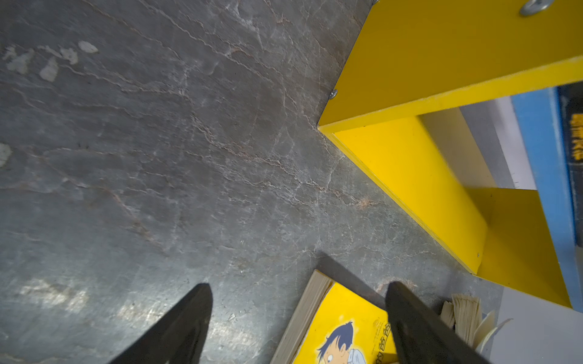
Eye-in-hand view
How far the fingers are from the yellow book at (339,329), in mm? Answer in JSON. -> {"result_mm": 150}
